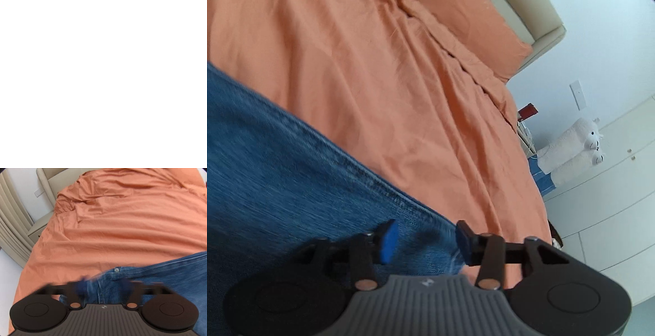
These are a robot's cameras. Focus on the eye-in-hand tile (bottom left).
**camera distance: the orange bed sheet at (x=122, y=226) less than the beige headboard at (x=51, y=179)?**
Yep.

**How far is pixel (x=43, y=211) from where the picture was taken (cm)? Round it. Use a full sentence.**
The camera sees pixel (x=43, y=211) at a depth of 105 cm.

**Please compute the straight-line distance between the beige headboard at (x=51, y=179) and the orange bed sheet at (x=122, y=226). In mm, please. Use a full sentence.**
In the real scene, the beige headboard at (x=51, y=179) and the orange bed sheet at (x=122, y=226) are separated by 1003 mm, point to point.

